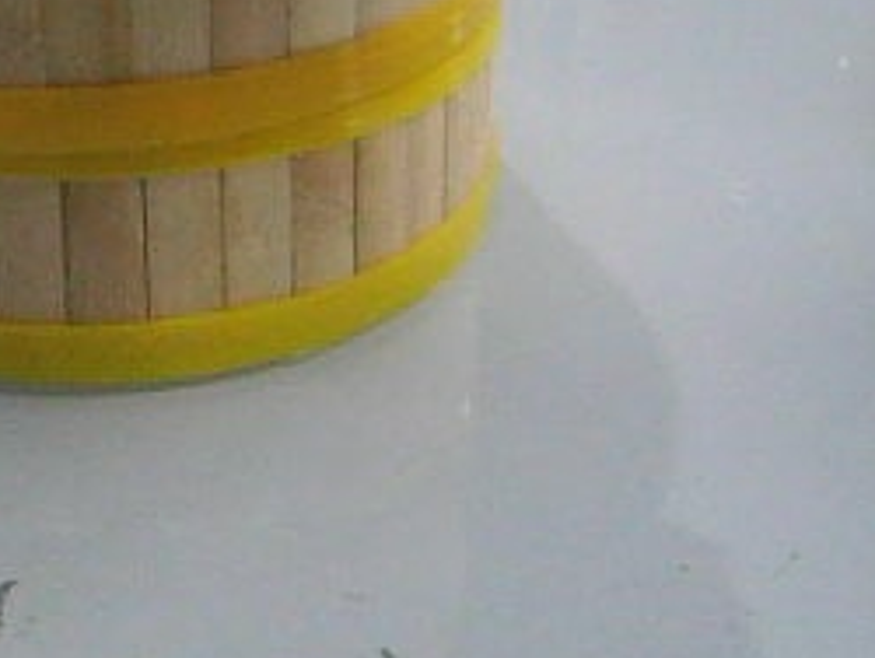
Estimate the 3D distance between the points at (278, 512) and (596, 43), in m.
0.275
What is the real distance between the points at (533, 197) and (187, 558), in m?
0.179
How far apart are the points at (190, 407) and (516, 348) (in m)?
0.083
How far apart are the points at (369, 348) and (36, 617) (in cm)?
11.7
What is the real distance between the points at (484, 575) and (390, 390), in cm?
6.6
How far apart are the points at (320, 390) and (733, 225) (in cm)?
14.1
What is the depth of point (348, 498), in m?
0.370
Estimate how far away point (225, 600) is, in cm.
34.2
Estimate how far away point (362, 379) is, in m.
0.410
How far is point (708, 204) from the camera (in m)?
0.485
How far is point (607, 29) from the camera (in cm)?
60.2
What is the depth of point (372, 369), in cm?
41.5
